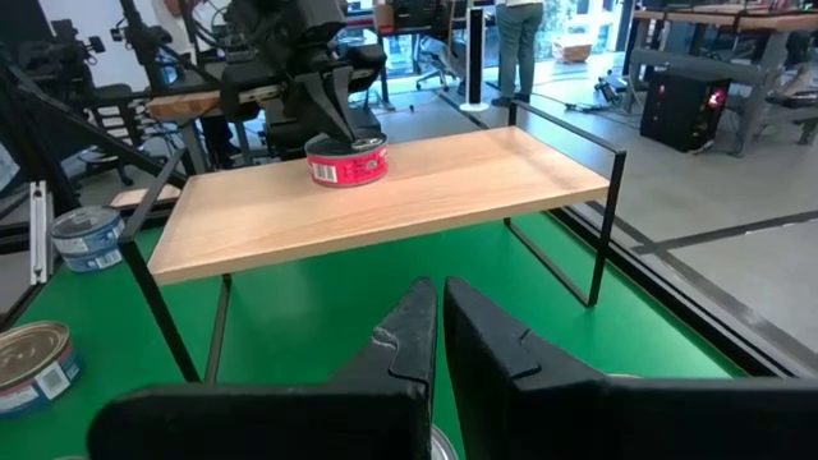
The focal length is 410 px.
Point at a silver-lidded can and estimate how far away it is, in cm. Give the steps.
Location: (38, 355)
Edges: (40, 322), (40, 408)
Apparent size = 408 - 322 = 86 px
True size ≈ 8.8 cm
Depth = focal length · true size / apparent size = 410 · 8.8 / 86 = 42.0 cm
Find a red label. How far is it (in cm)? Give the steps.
Location: (339, 171)
Edges: (311, 171), (387, 164)
Apparent size = √((387 - 311)² + (171 - 164)²) = 76 px
True size ≈ 7.7 cm
Depth = focal length · true size / apparent size = 410 · 7.7 / 76 = 41.5 cm
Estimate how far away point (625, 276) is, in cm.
47.6
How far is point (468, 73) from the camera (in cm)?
354.7
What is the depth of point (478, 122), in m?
3.277
